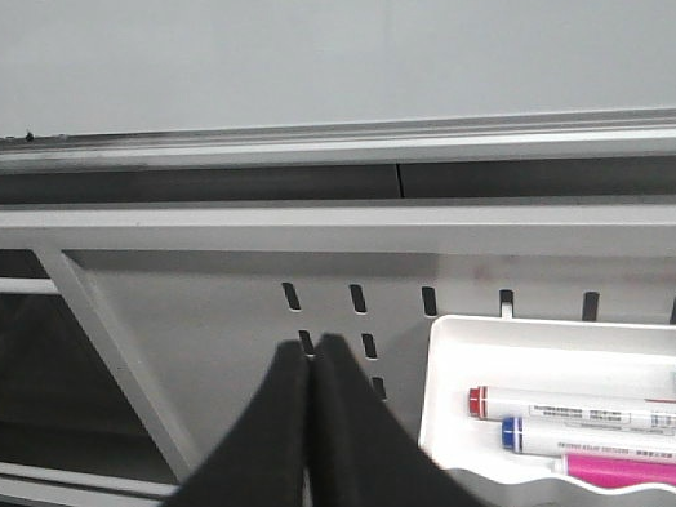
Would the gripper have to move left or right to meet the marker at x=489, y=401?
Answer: right
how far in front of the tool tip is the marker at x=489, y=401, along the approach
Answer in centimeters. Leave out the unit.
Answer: 16.5
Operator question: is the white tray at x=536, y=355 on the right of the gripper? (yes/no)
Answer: Yes
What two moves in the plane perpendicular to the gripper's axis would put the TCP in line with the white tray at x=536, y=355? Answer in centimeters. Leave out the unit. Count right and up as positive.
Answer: [11.7, -11.7]
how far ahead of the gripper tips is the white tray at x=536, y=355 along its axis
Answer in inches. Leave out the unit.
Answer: 7.4
